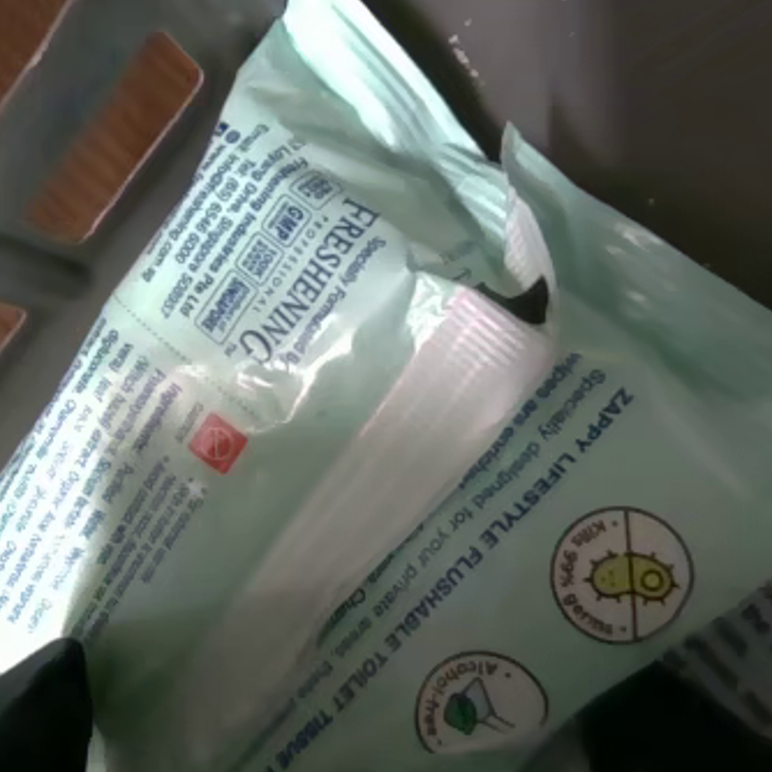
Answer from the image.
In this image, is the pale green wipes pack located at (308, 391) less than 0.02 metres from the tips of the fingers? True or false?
false

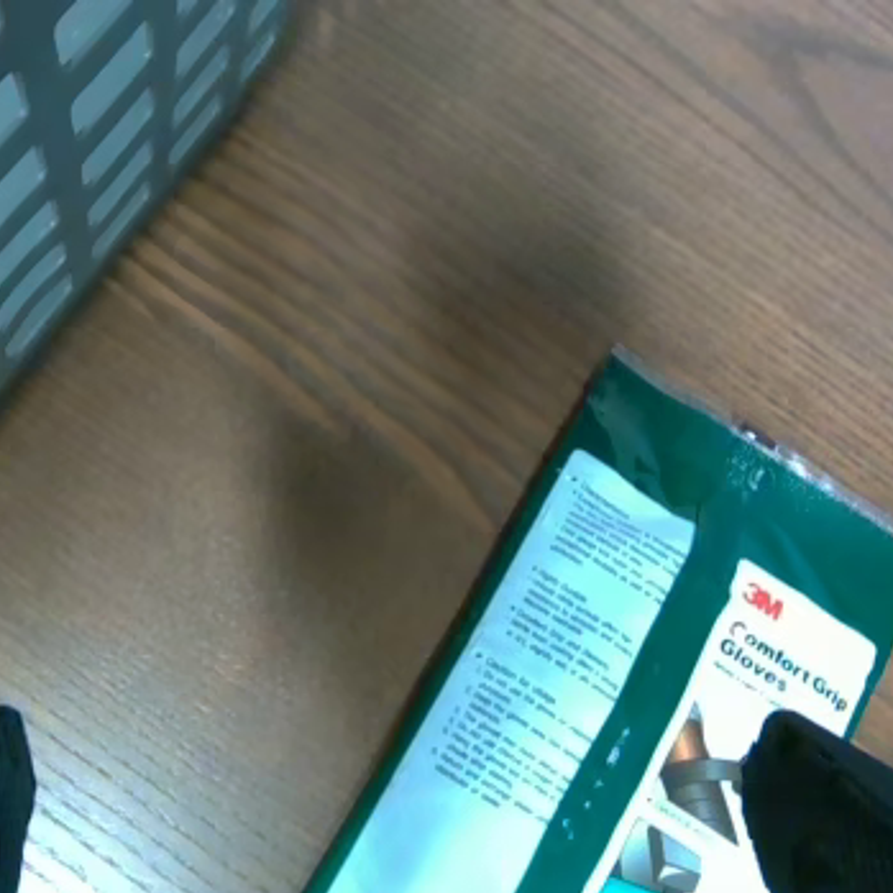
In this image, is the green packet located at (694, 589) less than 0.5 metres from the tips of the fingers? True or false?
true

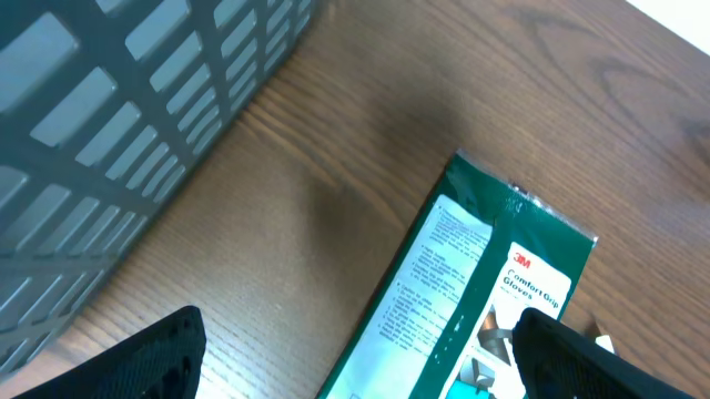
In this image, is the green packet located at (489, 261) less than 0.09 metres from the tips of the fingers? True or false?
false

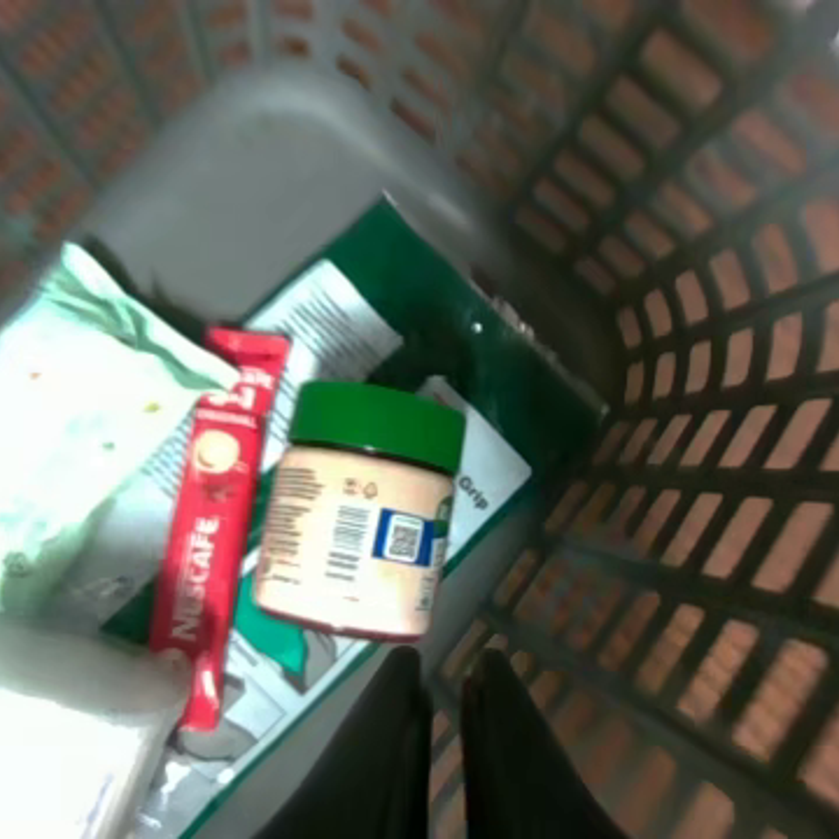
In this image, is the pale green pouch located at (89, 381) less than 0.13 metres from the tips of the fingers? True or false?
false

